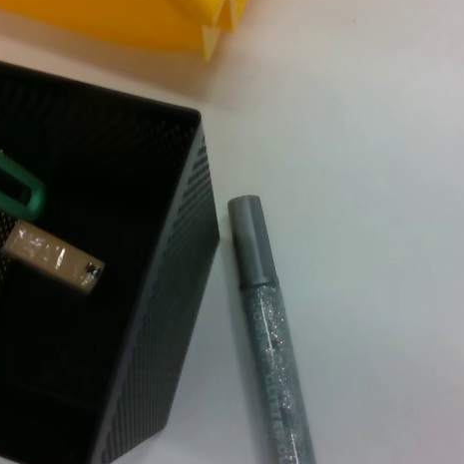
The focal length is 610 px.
How long is the small tan eraser please?
1: 54 mm 2: 94 mm 3: 162 mm 4: 32 mm

4: 32 mm

What depth does the camera see the small tan eraser at?
1: 378 mm 2: 199 mm

2: 199 mm

The small tan eraser width? A rough figure will do.

13 mm

How far off is the glue pen from whoever took this picture?
1: 909 mm 2: 432 mm 3: 205 mm

3: 205 mm

